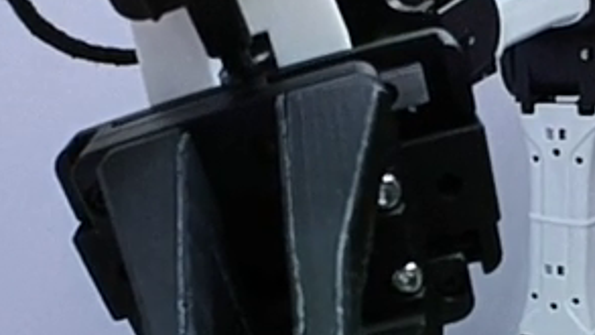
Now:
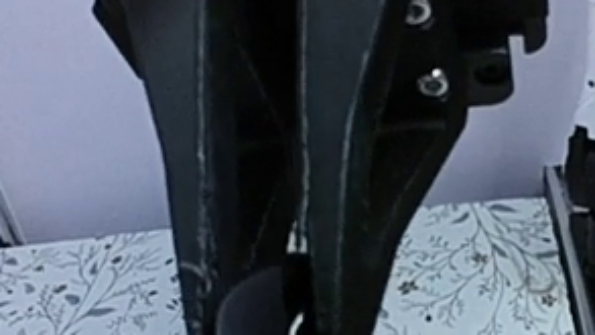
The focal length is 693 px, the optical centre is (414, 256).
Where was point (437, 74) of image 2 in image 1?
moved
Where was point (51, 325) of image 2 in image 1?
out of view
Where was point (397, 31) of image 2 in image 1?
moved
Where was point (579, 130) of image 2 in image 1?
out of view
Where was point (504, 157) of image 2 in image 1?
out of view
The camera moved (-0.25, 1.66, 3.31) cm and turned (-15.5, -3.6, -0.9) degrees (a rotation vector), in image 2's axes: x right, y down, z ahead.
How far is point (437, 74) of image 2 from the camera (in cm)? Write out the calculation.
In image 1: it moved, so can't triangulate
Estimated depth ≈ 13.6 cm
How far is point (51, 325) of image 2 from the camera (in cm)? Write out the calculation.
In image 1: out of view, so can't triangulate
Estimated depth ≈ 65.5 cm
